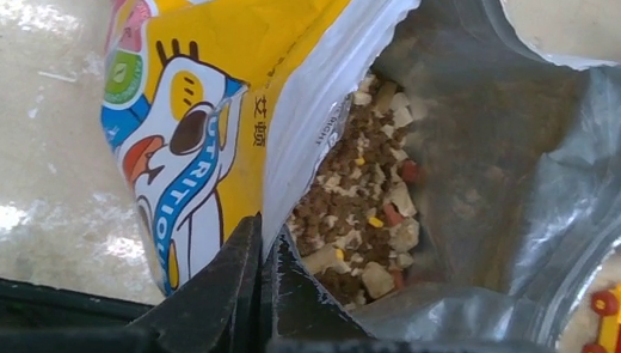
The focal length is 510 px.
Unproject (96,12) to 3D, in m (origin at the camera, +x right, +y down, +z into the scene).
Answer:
(-0.162, -0.124, 0.375)

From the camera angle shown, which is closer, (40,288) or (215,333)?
(215,333)

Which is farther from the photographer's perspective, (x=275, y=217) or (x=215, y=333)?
(x=275, y=217)

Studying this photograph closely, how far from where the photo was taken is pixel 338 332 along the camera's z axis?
76 mm

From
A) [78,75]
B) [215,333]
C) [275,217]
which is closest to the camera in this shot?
[215,333]

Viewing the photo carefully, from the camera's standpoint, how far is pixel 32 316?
1.280 ft

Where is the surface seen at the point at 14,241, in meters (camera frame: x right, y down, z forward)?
(-0.226, 0.049, 0.386)

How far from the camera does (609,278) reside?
621 mm

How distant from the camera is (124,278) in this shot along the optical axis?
42.1cm

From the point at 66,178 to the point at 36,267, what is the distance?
7.3 centimetres

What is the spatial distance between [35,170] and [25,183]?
0.012 m

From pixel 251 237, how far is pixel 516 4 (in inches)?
18.76

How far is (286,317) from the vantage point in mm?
81

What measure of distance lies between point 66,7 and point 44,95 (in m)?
0.067

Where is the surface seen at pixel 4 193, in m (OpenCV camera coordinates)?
(-0.230, 0.013, 0.377)

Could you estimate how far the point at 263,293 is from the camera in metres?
0.094

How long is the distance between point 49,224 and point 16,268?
0.137 feet

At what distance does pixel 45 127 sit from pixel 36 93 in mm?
26

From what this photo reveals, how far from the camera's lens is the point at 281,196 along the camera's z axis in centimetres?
12.9

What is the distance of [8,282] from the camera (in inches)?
15.28

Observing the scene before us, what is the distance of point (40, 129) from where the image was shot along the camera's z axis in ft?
1.236

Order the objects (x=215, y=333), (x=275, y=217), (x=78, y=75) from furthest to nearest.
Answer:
(x=78, y=75)
(x=275, y=217)
(x=215, y=333)
